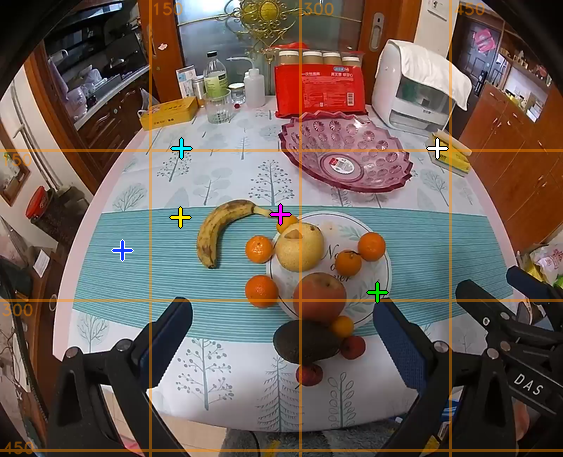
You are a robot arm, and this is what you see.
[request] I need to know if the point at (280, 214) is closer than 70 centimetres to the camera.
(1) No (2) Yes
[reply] (2)
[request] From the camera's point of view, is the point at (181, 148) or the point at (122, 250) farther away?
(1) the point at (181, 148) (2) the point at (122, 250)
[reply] (1)
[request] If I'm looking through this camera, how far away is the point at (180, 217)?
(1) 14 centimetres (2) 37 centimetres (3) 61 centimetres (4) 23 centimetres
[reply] (2)
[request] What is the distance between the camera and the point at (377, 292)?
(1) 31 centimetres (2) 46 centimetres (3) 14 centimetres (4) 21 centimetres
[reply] (1)
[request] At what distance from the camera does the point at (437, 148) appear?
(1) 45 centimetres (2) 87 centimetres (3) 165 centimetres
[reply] (1)
